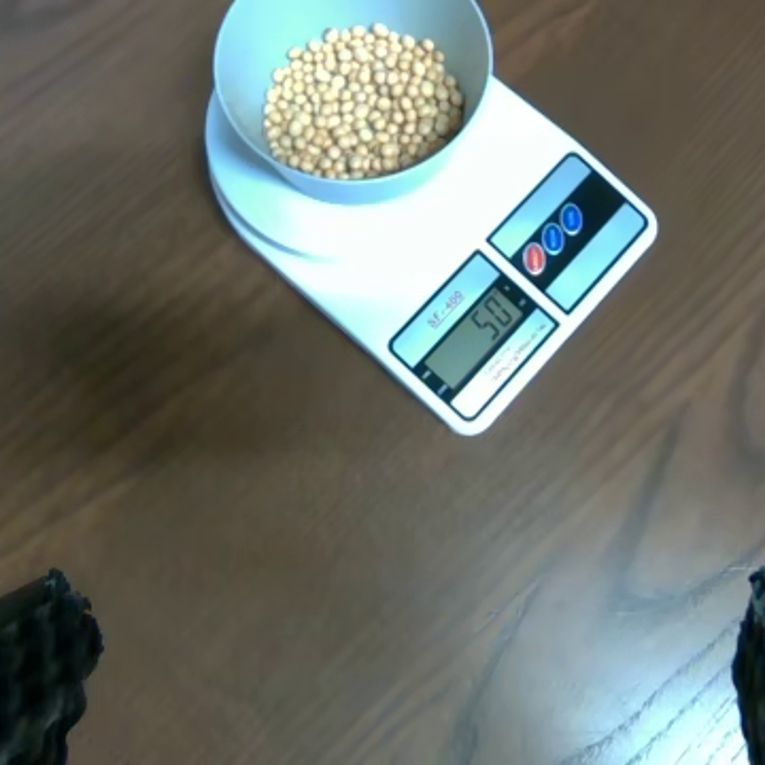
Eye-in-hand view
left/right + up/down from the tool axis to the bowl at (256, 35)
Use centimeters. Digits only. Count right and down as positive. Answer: (-7.5, -7.7)
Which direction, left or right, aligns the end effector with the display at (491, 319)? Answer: right
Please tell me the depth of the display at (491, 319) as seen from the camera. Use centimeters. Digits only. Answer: 34.0
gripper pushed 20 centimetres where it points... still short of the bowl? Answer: Yes.
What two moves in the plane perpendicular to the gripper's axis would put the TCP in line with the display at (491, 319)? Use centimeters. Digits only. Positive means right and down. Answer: (3.6, 4.9)
